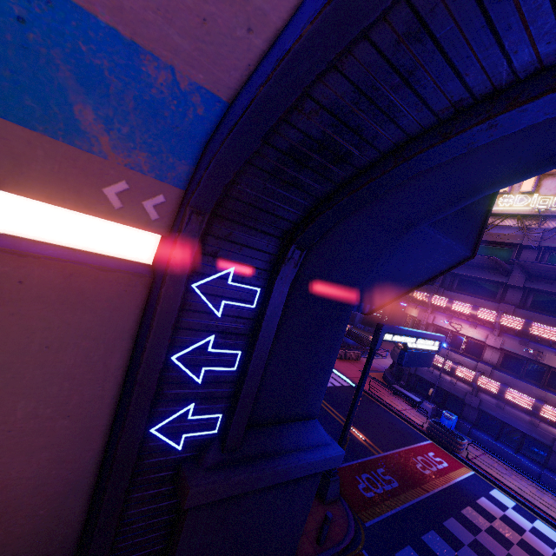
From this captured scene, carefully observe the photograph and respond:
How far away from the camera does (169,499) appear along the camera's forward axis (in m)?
5.77

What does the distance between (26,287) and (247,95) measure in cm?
418

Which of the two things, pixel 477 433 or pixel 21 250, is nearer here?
pixel 21 250

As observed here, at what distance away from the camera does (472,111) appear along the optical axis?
3193mm

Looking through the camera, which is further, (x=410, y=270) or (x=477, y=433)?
(x=477, y=433)

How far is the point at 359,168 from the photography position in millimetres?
4328

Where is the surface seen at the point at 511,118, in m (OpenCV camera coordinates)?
(2.51, -1.72, 2.99)

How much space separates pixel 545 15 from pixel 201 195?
394 cm

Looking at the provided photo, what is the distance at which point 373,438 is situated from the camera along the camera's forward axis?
16.8 meters

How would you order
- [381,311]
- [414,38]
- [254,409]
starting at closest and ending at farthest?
[414,38]
[254,409]
[381,311]

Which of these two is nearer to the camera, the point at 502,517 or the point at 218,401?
the point at 218,401

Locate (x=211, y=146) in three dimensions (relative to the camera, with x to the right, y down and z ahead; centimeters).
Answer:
(-92, -182, 383)

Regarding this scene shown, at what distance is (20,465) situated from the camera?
183 inches

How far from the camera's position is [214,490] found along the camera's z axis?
5.51m

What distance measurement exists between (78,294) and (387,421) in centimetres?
2101

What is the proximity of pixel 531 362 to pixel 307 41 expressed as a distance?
25328 millimetres

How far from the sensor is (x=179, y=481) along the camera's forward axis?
218 inches

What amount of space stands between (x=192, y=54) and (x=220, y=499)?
291 inches

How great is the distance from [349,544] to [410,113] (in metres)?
12.8

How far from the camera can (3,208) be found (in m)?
4.03

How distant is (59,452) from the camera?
4949 millimetres

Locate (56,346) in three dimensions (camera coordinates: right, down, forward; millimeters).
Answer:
(-3634, 1116, 4551)

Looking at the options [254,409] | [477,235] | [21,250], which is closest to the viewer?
[21,250]
